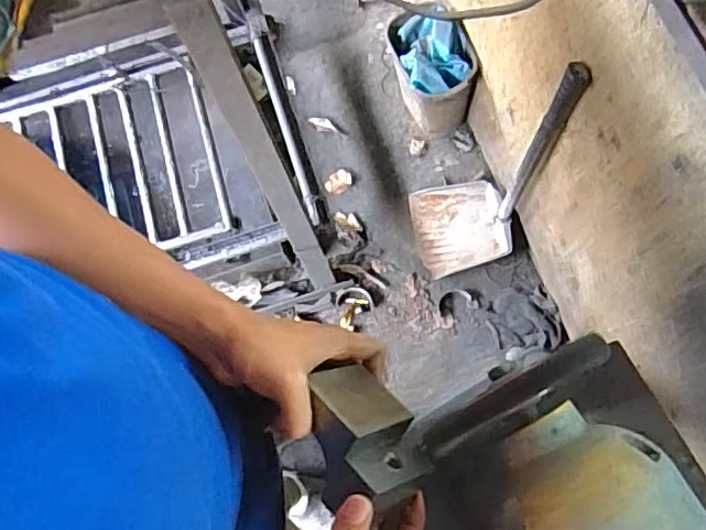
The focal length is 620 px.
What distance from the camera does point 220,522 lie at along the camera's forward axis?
0.380 metres

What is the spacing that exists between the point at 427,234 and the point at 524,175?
0.355m

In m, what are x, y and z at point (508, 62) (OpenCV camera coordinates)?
(0.295, -0.381, 1.139)

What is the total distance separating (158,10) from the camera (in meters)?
0.732

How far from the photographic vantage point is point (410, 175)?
1.509 meters

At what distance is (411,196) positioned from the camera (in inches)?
58.37

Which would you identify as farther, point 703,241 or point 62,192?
point 703,241

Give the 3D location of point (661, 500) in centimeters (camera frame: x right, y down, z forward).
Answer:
(19.5, 14.7, 38.1)

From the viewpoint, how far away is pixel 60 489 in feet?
0.786

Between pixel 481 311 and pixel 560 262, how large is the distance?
22.4 centimetres

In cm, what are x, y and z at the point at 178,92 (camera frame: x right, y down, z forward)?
(-39.6, -40.2, 145.4)

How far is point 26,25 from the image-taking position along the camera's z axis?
1.718 feet

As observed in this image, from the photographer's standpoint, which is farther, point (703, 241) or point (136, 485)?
point (703, 241)

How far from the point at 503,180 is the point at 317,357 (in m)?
1.049

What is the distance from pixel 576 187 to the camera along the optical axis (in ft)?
3.388

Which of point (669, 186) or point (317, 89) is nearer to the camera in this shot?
point (669, 186)

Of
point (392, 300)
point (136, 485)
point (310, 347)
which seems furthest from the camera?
point (392, 300)

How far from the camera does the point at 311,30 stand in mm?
1688

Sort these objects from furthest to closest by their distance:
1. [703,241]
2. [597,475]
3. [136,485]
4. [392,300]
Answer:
[392,300]
[703,241]
[597,475]
[136,485]

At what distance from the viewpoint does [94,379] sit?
0.274 metres

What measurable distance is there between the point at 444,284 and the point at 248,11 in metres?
0.785

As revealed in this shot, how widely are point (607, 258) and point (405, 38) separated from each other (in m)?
0.652

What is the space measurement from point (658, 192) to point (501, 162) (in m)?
0.595
